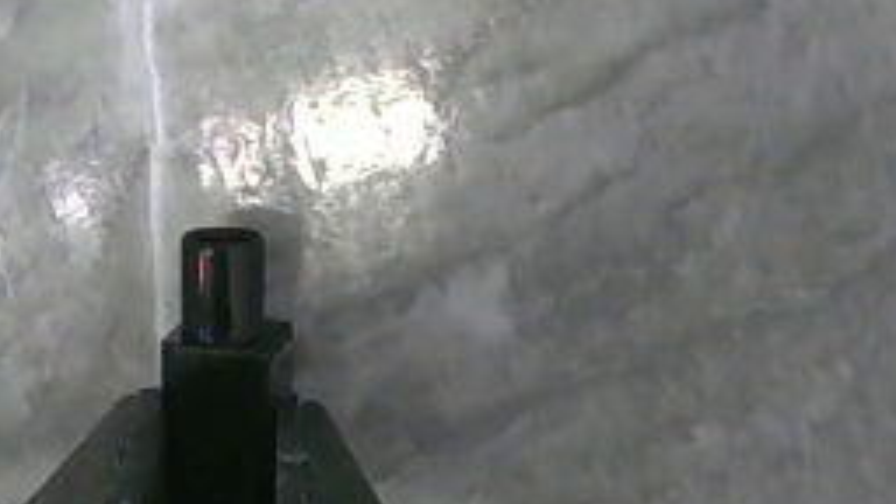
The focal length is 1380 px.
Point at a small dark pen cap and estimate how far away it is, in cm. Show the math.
Pixel: (232, 369)
Endpoints: (162, 392), (285, 392)
Size in the image = 285 - 162 = 123 px
Physical size ≈ 1.3 cm
Depth = focal length × physical size / size in the image = 1380 × 1.3 / 123 = 14.6 cm
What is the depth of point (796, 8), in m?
0.13
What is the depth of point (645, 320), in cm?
13.8
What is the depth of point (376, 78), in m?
0.14
